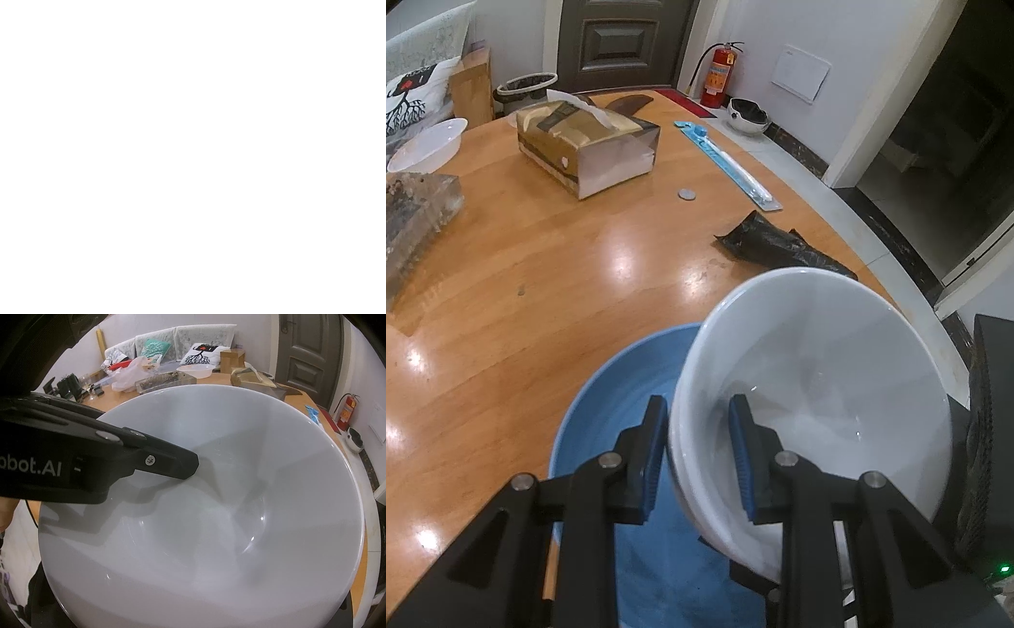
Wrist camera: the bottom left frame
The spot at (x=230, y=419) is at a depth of 86 mm.
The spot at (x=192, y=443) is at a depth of 98 mm.
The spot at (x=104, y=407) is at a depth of 388 mm.
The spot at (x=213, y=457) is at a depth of 103 mm.
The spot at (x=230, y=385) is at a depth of 382 mm.
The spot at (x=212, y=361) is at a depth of 1007 mm.
